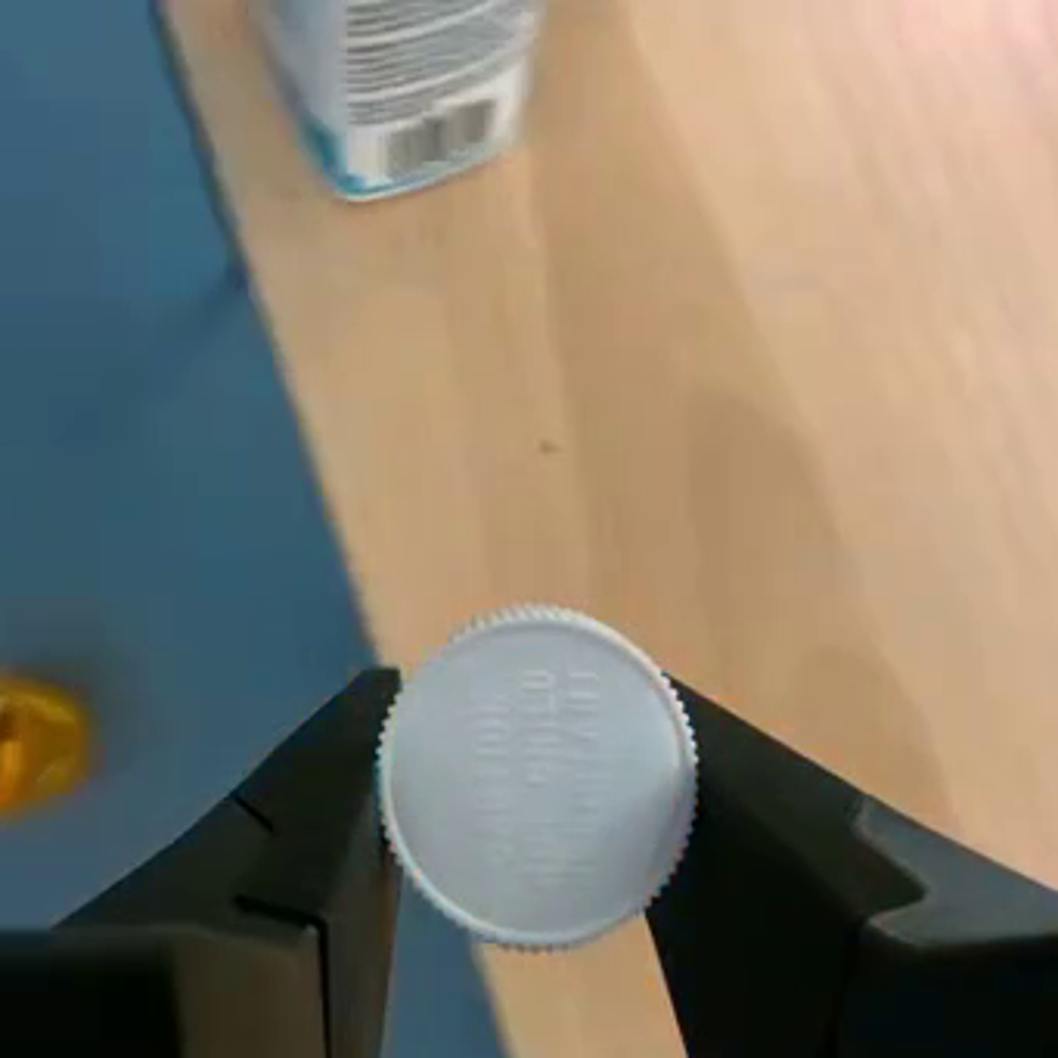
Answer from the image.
If y grows downward from the top of the photo, does the white bottle at (401, 72) have a smaller y than the white cap at (541, 739)?
yes
If you cropped rows off the bottom of the photo one at a time, which of the white cap at (541, 739) or the white bottle at (401, 72) would disappear first?
the white cap
Would the white bottle at (401, 72) need a longer hook than the white cap at (541, 739) to pull it in to the camera?
yes
